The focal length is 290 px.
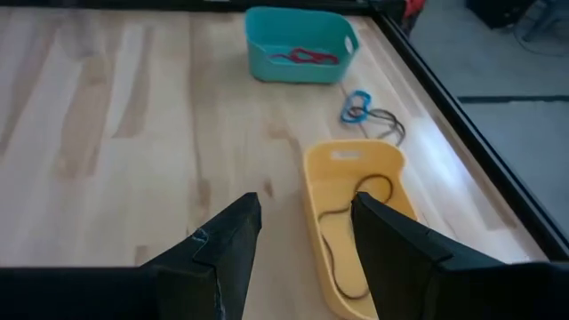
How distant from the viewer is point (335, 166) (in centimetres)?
29.9

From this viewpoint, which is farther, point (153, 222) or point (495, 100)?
point (495, 100)

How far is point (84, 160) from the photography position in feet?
0.971

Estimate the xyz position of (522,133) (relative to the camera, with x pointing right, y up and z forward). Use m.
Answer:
(1.455, 0.143, 1.739)

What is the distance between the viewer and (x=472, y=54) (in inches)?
87.50

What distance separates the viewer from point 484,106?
1.855 metres

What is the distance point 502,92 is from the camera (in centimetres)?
197.4

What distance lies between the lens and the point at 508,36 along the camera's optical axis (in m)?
2.508

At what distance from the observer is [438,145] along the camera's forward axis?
37.9cm

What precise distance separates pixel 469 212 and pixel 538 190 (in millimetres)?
1612

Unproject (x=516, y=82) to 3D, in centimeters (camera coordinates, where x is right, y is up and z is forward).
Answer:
(169.3, 54.4, 207.1)

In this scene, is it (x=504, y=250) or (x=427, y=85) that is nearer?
(x=504, y=250)

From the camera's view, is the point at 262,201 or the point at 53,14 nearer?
the point at 262,201

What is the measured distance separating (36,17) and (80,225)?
372 mm

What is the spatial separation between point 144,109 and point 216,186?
5.54 inches

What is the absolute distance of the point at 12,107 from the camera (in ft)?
1.063

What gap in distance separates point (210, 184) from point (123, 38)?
11.47 inches

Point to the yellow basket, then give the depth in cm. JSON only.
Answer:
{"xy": [343, 242], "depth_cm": 27.6}

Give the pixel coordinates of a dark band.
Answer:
(364,108)

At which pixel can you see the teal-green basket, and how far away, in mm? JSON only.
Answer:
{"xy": [300, 44], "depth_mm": 461}
